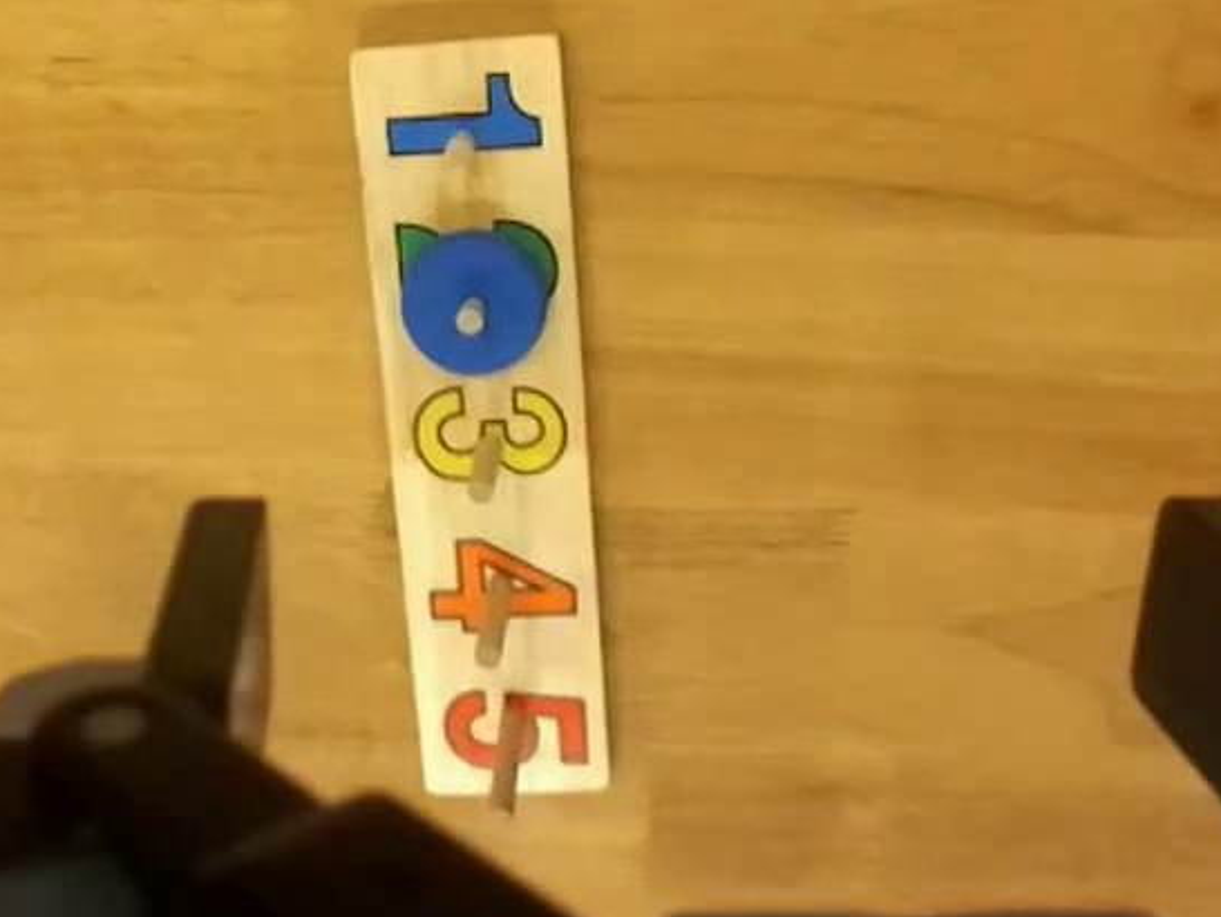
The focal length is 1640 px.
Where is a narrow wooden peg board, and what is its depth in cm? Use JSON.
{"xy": [455, 104], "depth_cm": 42.1}
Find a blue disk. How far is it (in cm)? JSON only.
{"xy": [466, 271], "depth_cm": 42.6}
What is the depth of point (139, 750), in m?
0.110
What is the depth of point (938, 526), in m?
0.449
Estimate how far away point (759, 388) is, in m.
0.443
